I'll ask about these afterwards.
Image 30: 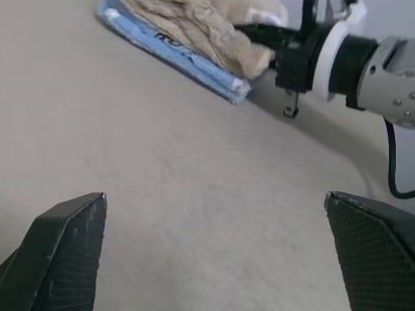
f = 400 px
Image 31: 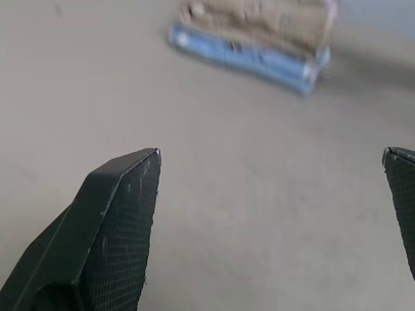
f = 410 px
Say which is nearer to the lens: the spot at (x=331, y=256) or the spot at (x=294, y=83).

spot at (x=331, y=256)

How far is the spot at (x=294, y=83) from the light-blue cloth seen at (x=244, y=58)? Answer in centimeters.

5.5

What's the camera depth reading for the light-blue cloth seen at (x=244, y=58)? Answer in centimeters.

39.2

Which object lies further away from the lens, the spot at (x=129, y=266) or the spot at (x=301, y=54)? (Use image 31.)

spot at (x=301, y=54)

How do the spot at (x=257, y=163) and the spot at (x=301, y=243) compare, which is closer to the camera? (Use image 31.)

spot at (x=301, y=243)

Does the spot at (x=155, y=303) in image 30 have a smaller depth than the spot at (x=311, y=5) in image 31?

Yes

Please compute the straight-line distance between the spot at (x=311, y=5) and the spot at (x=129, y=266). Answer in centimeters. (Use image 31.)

38.4

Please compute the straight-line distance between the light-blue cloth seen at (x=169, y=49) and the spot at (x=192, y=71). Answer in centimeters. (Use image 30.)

3.0

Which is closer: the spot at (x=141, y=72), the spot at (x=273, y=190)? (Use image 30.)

spot at (x=273, y=190)

